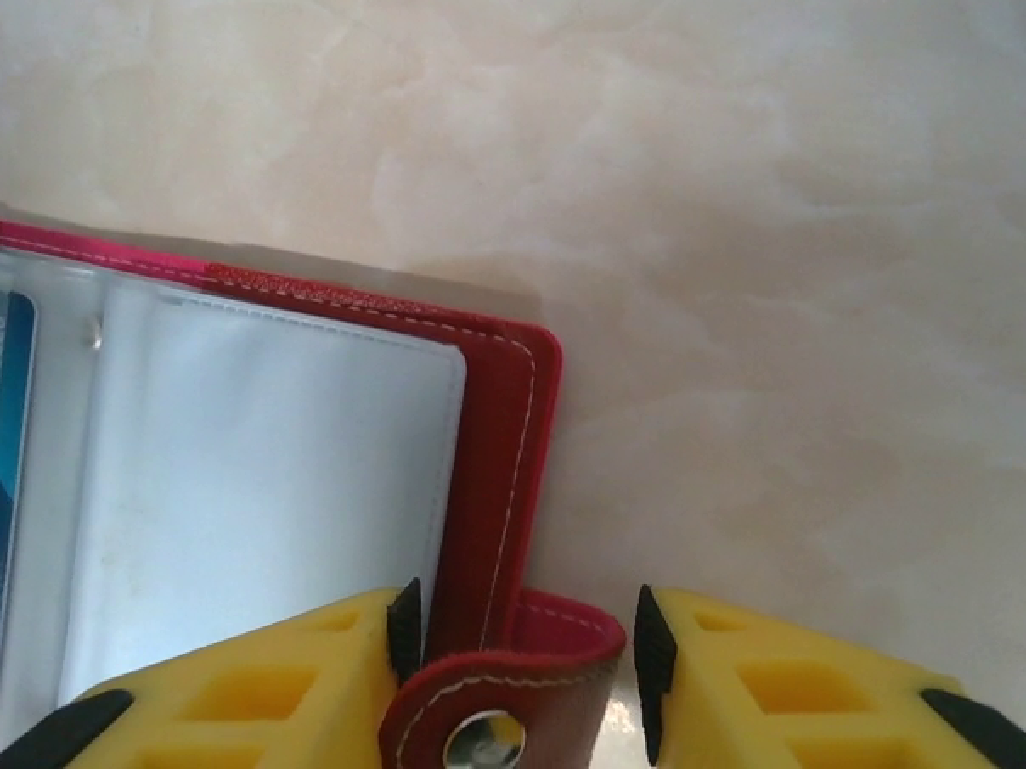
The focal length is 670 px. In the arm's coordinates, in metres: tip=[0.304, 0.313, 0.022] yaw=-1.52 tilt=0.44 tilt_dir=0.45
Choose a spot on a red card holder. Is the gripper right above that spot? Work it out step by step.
Red card holder: at (559, 684)
Going straight down, the gripper lands at: (527, 621)
Gap right in the picture ≈ 0.007 m
Gap up in the picture ≈ 0.000 m
Picture right, in the arm's axes = (cos(yaw), sin(yaw)) = (cos(-1.52), sin(-1.52)) = (0.051, -0.999)
Picture up, in the arm's axes = (-sin(yaw), cos(yaw)) = (0.999, 0.051)
Move = gap right × picture right + gap up × picture up = 0.007 × (0.051, -0.999) + 0.000 × (0.999, 0.051) = (0.000, -0.007) m
Target = tip + move = (0.304, 0.313) + (0.000, -0.007) = (0.304, 0.306) m
Length of the move = √(0.000² + (-0.007)²) = 0.007 m
Lined up (within 0.02 m)? 0.007 < 0.02, so yes
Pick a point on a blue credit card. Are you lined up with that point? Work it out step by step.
Blue credit card: at (7, 314)
Going straight down, the gripper lands at: (527, 621)
Gap right in the picture ≈ -0.084 m
Gap up in the picture ≈ 0.043 m
Picture right, in the arm's axes = (cos(yaw), sin(yaw)) = (cos(-1.52), sin(-1.52)) = (0.051, -0.999)
Picture up, in the arm's axes = (-sin(yaw), cos(yaw)) = (0.999, 0.051)
Move = gap right × picture right + gap up × picture up = -0.084 × (0.051, -0.999) + 0.043 × (0.999, 0.051) = (0.039, 0.086) m
Target = tip + move = (0.304, 0.313) + (0.039, 0.086) = (0.343, 0.399) m
Length of the move = √(0.039² + 0.086²) = 0.094 m
Lined up (within 0.02 m)? 0.094 ≥ 0.02, so no
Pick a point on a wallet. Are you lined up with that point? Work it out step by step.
Wallet: at (245, 447)
Going straight down, the gripper lands at: (527, 621)
Gap right in the picture ≈ -0.043 m
Gap up in the picture ≈ 0.023 m
Picture right, in the arm's axes = (cos(yaw), sin(yaw)) = (cos(-1.52), sin(-1.52)) = (0.051, -0.999)
Picture up, in the arm's axes = (-sin(yaw), cos(yaw)) = (0.999, 0.051)
Move = gap right × picture right + gap up × picture up = -0.043 × (0.051, -0.999) + 0.023 × (0.999, 0.051) = (0.021, 0.044) m
Target = tip + move = (0.304, 0.313) + (0.021, 0.044) = (0.325, 0.357) m
Length of the move = √(0.021² + 0.044²) = 0.049 m
Lined up (within 0.02 m)? 0.049 ≥ 0.02, so no
